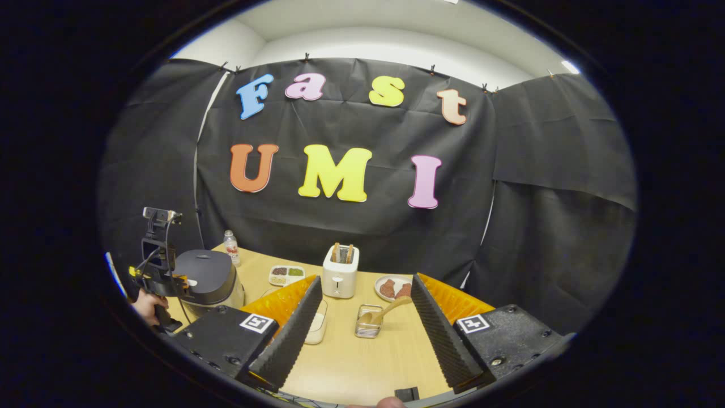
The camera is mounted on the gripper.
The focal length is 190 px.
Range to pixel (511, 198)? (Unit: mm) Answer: 760 mm
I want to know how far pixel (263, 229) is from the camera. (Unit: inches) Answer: 34.9 in
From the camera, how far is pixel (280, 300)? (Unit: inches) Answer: 3.8 in
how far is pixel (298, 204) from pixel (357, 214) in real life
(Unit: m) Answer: 0.313 m
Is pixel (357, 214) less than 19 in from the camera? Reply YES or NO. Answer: NO
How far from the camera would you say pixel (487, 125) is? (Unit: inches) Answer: 33.8 in
